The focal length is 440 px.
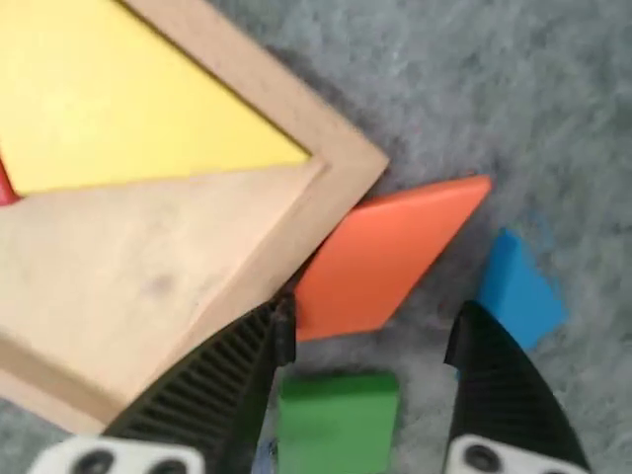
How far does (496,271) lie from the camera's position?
0.388 feet

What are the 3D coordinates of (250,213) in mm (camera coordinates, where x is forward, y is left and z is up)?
(114, 19, 6)

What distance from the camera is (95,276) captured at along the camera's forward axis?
0.121 m

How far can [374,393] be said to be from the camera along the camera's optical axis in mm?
130

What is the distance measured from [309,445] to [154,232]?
7.9 cm

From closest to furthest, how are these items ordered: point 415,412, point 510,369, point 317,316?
1. point 510,369
2. point 317,316
3. point 415,412

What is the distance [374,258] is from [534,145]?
0.156ft

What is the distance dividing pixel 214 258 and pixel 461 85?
75mm

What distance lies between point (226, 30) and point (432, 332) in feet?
0.311

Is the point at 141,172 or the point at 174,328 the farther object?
the point at 174,328

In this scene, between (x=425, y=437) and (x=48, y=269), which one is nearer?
(x=48, y=269)

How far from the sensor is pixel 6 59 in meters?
0.091

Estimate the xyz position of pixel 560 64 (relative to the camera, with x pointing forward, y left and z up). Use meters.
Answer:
(0.102, -0.053, 0.039)

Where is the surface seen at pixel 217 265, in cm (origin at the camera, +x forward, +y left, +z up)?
(12.0, 2.9, -0.7)

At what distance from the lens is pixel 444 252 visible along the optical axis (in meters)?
0.120

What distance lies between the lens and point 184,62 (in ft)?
0.299

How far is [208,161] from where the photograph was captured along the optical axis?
9.9 cm

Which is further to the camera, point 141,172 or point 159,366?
point 159,366

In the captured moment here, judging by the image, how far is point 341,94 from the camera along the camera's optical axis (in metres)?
0.104

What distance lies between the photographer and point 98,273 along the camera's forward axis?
12.1 cm

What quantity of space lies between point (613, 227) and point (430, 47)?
6.9cm

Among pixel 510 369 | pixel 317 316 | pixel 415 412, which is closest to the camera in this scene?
pixel 510 369

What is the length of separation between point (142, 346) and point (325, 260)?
0.063 m
